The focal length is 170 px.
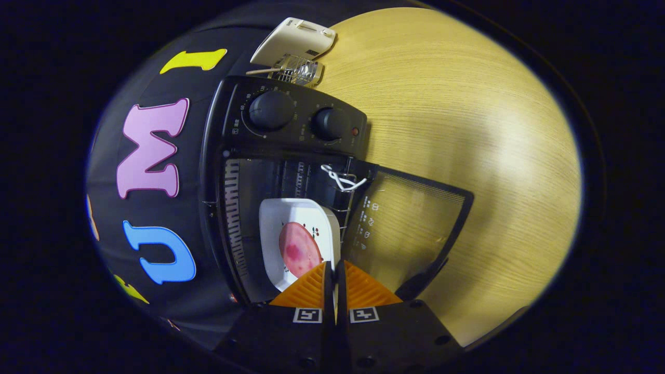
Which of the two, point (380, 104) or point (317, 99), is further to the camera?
point (380, 104)

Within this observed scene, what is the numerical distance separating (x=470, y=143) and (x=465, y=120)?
2.9cm

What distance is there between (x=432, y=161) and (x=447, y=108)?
76 mm

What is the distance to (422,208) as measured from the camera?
0.520 feet

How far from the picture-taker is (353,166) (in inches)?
6.97

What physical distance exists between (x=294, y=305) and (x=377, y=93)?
291mm

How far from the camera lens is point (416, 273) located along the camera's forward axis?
0.492ft

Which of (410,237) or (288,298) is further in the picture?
(410,237)

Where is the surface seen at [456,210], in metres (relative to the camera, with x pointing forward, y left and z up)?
(0.130, -0.115, -0.023)

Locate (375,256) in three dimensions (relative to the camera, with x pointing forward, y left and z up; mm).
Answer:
(194, -49, -98)

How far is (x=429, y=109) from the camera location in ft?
0.498

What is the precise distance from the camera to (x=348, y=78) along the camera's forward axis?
0.248m

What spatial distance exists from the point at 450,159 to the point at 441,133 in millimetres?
35

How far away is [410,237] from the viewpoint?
165 millimetres

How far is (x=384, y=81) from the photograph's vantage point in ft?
0.643

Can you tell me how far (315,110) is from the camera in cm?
13.4
